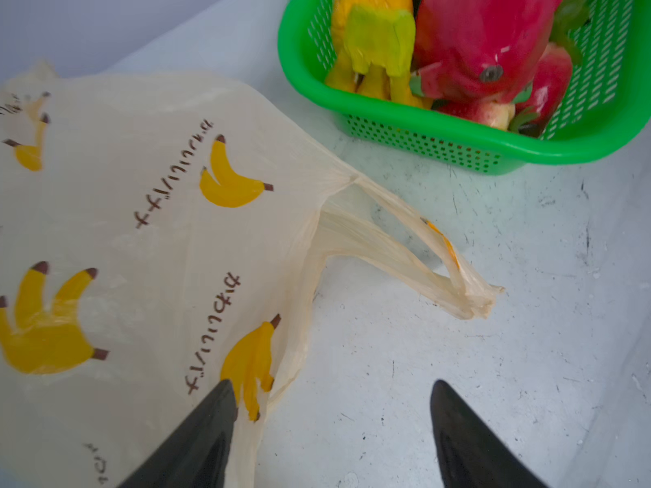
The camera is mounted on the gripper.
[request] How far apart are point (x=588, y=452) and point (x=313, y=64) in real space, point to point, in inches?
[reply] 14.6 in.
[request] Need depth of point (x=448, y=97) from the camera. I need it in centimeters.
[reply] 20.6 cm.
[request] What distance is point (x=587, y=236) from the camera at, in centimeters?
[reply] 24.0 cm.
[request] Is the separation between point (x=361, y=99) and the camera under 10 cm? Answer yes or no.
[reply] No.
